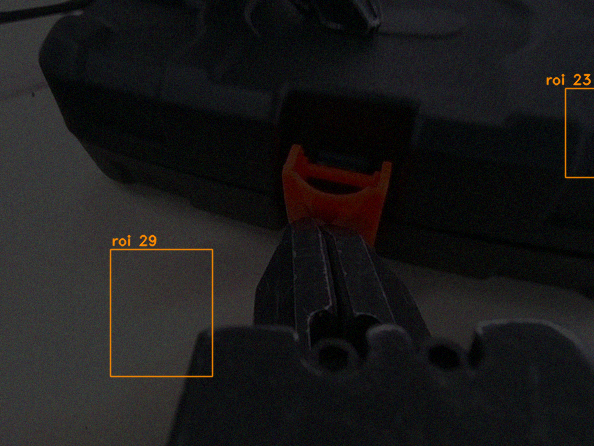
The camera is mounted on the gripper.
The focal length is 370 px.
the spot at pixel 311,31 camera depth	119 mm
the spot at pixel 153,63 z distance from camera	110 mm
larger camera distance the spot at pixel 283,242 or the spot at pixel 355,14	the spot at pixel 355,14
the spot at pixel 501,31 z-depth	112 mm
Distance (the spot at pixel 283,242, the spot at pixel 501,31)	95 mm
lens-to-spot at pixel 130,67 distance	111 mm
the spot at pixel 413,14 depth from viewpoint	123 mm
